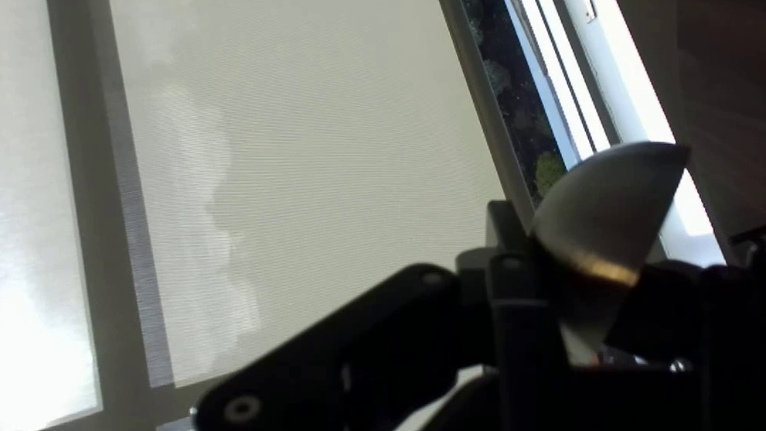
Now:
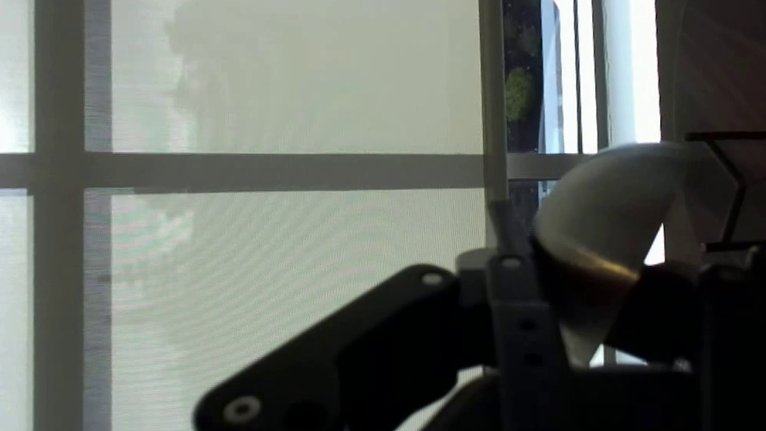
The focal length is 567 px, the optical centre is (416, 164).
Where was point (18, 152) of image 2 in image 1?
[86, 413]
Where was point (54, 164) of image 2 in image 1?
[122, 415]
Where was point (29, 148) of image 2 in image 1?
[96, 405]
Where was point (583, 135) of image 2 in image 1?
hidden
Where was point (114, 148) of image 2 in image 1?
[175, 382]
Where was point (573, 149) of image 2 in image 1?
hidden
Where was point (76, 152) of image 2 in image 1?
[140, 397]
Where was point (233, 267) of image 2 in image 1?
out of view
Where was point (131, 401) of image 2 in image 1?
out of view
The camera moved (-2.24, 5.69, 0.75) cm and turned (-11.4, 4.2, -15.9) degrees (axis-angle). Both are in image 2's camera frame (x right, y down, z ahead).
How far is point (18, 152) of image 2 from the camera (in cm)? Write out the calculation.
In image 1: (86, 413)
Lens distortion: small
Without the rotation = (86, 413) rotated by (11.4, -4.2, 15.9) degrees = (5, 195)
Parallax in y = 195 - 152 = 43 px
Pixels from centre = 195 - 164 = 31 px
Depth = (focal length * move down - pixels from centre * move ahead) / parallax = (567 * 5.69 - 31 * 0.75) / 43 = (3226.23 - 23.25) / 43 = 3202.98 / 43 = 74.5 cm
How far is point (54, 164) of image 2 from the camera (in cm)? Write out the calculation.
In image 1: (122, 415)
Lens distortion: small
Without the rotation = (122, 415) rotated by (11.4, -4.2, 15.9) degrees = (42, 206)
Parallax in y = 206 - 164 = 42 px
Pixels from centre = 206 - 164 = 42 px
Depth = (focal length * move down - pixels from centre * move ahead) / parallax = (567 * 5.69 - 42 * 0.75) / 42 = (3226.23 - 31.5) / 42 = 3194.73 / 42 = 76.1 cm
